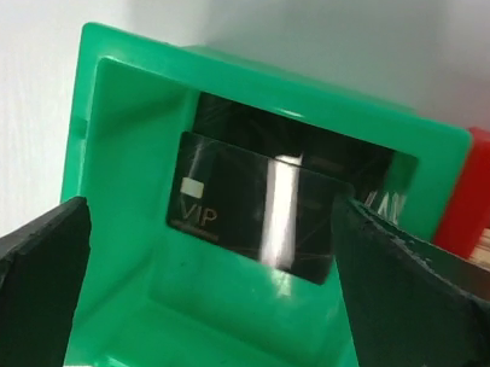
- tool tip to the green open plastic bin at (121, 163) along axis: 35 millimeters
- the glossy black card at (260, 217) distance (gripper tips): 78 millimeters
- left/right shift for the green open plastic bin at (121, 163): left by 37 millimeters
